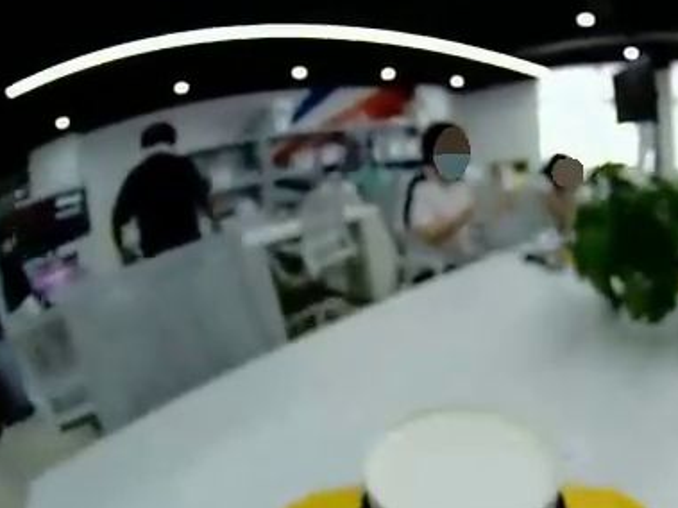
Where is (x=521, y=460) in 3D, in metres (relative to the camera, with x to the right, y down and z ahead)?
(0.044, 0.052, 0.078)

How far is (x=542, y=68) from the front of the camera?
4813 millimetres

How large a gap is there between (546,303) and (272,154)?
469.0 centimetres

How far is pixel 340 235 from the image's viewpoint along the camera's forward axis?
2784mm

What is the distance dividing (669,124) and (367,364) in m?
5.569

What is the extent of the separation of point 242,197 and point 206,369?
4313 millimetres

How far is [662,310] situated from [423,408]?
0.406m

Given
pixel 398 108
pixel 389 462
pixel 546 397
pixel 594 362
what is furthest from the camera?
pixel 398 108

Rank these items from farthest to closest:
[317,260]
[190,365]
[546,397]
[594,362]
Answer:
[317,260]
[190,365]
[594,362]
[546,397]

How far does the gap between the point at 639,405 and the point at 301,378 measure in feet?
1.788

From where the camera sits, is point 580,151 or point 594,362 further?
point 580,151

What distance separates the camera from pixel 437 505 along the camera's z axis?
72 mm

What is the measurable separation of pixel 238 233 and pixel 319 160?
15.354 ft

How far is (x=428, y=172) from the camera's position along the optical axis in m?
1.636

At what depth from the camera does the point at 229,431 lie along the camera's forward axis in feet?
1.753

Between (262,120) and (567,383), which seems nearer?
(567,383)

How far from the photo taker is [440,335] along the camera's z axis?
695 millimetres

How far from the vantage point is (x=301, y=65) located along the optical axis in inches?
196.90

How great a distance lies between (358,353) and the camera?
0.696 metres

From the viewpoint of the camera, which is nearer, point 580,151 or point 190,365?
point 190,365

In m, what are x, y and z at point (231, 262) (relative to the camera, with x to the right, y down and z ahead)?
(-0.232, 0.010, 0.800)

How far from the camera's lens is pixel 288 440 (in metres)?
0.483

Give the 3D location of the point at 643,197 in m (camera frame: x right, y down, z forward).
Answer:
(0.426, -0.105, 0.424)
